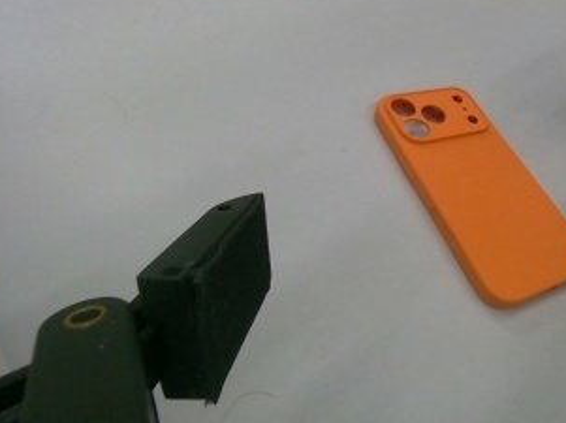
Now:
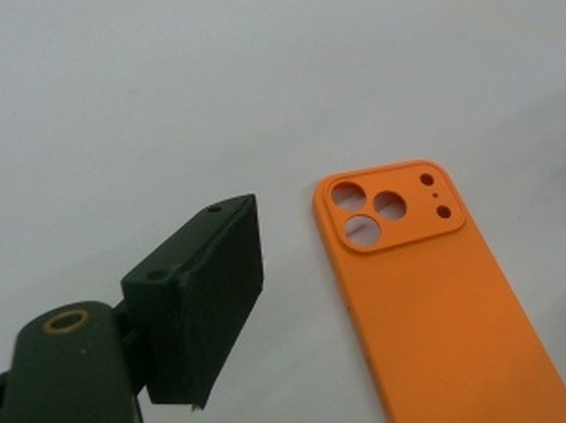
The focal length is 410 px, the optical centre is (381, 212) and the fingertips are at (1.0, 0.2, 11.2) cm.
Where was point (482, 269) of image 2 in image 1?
[505, 156]
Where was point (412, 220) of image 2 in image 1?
[451, 124]
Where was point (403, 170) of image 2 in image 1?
[439, 92]
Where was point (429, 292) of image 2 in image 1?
[469, 168]
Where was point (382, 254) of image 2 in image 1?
[433, 144]
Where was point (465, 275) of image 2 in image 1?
[493, 159]
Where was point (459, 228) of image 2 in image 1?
[485, 129]
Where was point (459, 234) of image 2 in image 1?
[485, 133]
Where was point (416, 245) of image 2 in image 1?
[456, 138]
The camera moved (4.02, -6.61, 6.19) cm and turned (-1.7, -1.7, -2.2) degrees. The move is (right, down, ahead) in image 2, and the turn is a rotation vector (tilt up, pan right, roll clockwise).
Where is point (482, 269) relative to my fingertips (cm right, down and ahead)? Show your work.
Same point in image 1: (505, 156)
Lens distortion: small
Without the rotation = (505, 156) rotated by (1.7, 1.7, 2.2) degrees = (521, 148)
Shift in y = 148 − 269 = -121 px
Pixels from centre = 148 − 212 = -64 px
Depth = (focal length × move down − pixels from centre × move ahead) / shift = (410 × (-6.61) − (-64) × 6.19) / (-121) = (-2710.1 − (-396.16)) / (-121) = -2313.94 / (-121) = 19.1 cm
Right of the camera = (x − centre x) × depth / focal length = (482 − 381) × 19.1 / 410 = 4.7 cm
Down from the camera = (y − centre y) × depth / focal length = (269 − 212) × 19.1 / 410 = 2.7 cm
Offset = (right, down, depth) − fingertips = (4.7, 2.7, 19.1) − (1.0, 0.2, 11.2) = (3.7, 2.5, 7.9) cm
Would closing now pinch that exact spot? no
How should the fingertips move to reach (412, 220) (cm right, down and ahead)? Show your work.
Same point in image 1: (451, 124)
Lens distortion: small
Without the rotation = (451, 124) rotated by (1.7, 1.7, 2.2) degrees = (468, 114)
Shift in y = 114 − 220 = -106 px
Pixels from centre = 114 − 212 = -98 px
Depth = (focal length × move down − pixels from centre × move ahead) / shift = (410 × (-6.61) − (-98) × 6.19) / (-106) = (-2710.1 − (-606.62)) / (-106) = -2103.48 / (-106) = 19.8 cm
Right of the camera = (x − centre x) × depth / focal length = (412 − 381) × 19.8 / 410 = 1.5 cm
Down from the camera = (y − centre y) × depth / focal length = (220 − 212) × 19.8 / 410 = 0.4 cm
Offset = (right, down, depth) − fingertips = (1.5, 0.4, 19.8) − (1.0, 0.2, 11.2) = (0.5, 0.2, 8.6) cm
Would closing now pinch that exact spot? no
